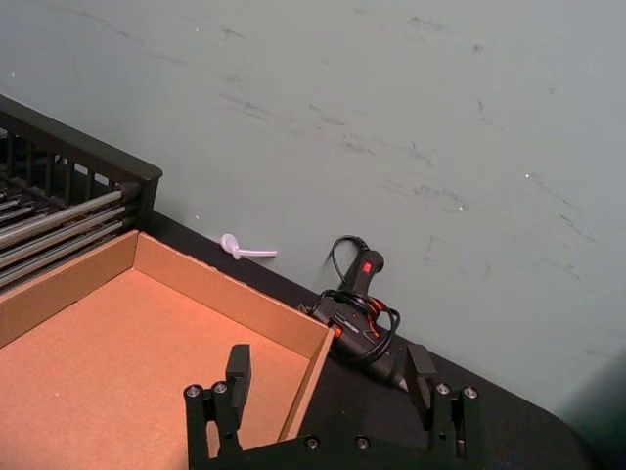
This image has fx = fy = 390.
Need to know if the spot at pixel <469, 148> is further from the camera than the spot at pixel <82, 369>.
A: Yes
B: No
A
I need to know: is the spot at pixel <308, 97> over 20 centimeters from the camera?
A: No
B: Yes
B
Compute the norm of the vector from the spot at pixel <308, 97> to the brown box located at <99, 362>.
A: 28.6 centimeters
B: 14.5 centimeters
A
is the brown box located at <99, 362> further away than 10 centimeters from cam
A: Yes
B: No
A
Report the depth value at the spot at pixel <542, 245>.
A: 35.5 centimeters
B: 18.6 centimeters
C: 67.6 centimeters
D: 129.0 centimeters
A
